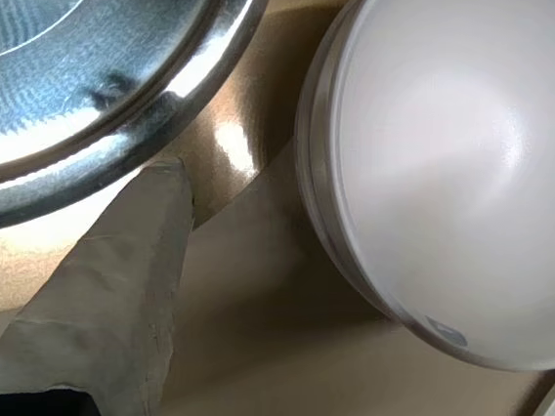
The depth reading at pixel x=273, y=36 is 207 millimeters.
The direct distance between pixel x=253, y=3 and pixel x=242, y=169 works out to 53 millimeters.
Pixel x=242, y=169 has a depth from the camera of 212 millimeters.
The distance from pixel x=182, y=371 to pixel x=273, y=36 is 116 millimeters.
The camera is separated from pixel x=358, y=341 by 226 millimeters.
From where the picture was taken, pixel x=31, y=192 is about 199 millimeters away.
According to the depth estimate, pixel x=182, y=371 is 219 millimeters from the camera.
